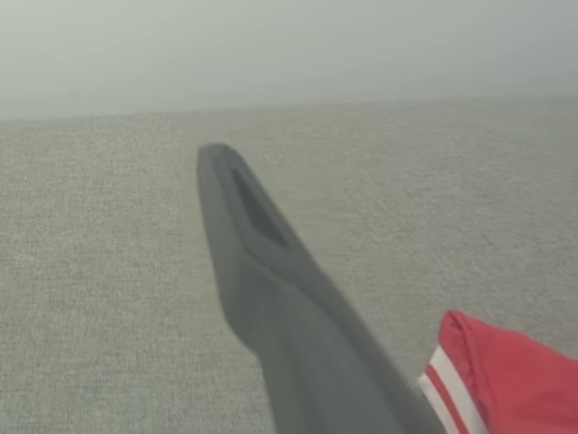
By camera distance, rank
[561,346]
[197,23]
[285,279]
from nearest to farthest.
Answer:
[285,279] → [561,346] → [197,23]

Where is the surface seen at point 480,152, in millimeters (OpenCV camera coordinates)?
(119, -44, 445)

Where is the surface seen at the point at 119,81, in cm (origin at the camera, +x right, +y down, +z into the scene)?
(-18.8, -15.3, 67.8)

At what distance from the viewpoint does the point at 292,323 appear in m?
0.078

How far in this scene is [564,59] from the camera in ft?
2.490

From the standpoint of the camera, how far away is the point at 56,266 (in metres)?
0.316

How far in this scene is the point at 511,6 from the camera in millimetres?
710

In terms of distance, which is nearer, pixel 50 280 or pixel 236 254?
pixel 236 254

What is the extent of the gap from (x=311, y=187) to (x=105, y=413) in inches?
7.73

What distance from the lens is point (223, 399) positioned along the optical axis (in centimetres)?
26.8

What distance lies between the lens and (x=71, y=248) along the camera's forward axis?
329mm

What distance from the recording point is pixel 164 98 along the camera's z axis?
700mm

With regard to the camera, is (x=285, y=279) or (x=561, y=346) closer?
(x=285, y=279)

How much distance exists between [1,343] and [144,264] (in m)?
0.084

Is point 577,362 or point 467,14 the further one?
point 467,14

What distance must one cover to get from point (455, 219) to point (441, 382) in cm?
13.5

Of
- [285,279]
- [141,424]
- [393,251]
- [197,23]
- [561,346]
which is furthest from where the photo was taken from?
[197,23]

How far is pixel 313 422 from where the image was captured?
0.071m

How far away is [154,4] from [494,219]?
41.7 cm

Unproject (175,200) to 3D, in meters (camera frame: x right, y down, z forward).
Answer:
(-0.067, -0.009, 0.376)

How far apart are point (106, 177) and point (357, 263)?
6.55 inches

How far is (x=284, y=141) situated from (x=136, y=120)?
11.7 centimetres

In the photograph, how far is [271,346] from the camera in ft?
0.268
